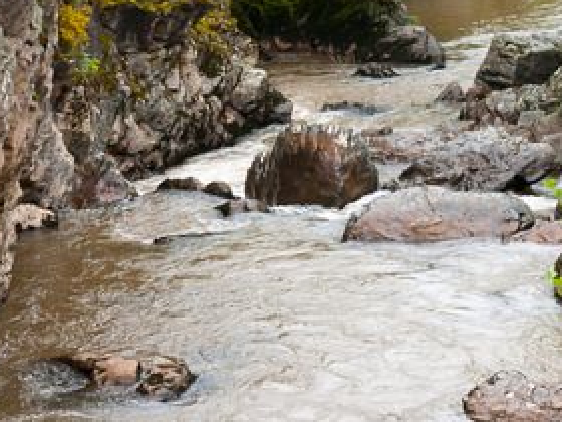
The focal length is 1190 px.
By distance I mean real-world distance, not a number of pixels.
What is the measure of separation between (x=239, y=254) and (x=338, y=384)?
16.1 ft

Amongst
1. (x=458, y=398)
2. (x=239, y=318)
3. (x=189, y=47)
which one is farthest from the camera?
(x=189, y=47)

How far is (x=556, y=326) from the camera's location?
1507 cm

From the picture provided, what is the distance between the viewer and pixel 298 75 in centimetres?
3403

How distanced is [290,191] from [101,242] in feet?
12.3

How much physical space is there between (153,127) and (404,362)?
11.9 meters

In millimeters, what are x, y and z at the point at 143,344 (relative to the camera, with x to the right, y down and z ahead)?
(-1664, 1629, 15236)

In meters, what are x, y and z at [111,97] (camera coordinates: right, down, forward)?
(-3.27, -2.23, 23.65)

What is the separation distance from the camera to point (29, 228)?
65.0 feet

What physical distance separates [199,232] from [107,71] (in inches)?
218

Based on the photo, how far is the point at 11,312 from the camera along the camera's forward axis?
16497mm

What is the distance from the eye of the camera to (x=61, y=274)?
17.9 metres

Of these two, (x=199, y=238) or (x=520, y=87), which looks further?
(x=520, y=87)

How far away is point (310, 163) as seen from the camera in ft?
70.3

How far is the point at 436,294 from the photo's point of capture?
53.9 ft

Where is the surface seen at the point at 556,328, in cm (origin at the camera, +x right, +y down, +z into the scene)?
(351, 150, 1501)

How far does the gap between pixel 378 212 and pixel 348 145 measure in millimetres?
3142

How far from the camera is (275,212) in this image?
2083 cm

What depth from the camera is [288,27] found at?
36.3 meters

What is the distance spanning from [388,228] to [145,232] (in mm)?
3959

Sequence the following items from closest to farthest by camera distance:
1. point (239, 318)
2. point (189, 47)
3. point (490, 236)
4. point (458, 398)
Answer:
point (458, 398) → point (239, 318) → point (490, 236) → point (189, 47)

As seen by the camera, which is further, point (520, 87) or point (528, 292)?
point (520, 87)

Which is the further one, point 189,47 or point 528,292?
point 189,47
